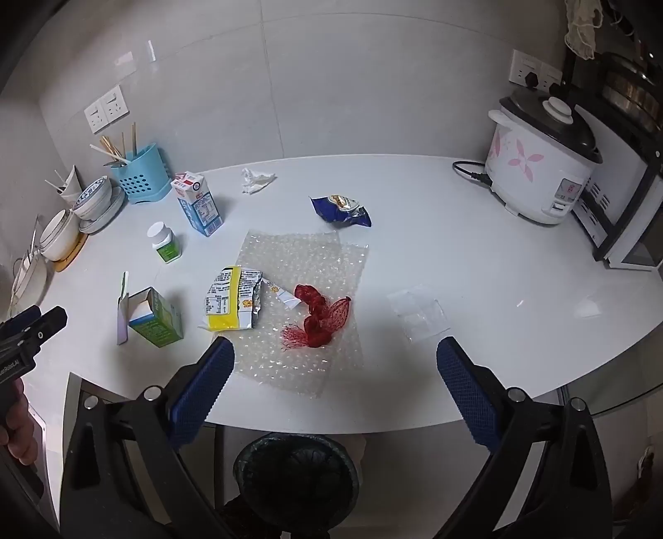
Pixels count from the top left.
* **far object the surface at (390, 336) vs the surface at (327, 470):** The surface at (327, 470)
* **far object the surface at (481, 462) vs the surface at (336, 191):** The surface at (481, 462)
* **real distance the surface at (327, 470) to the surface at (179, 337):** 64.1 centimetres
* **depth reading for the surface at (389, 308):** 32.1 centimetres
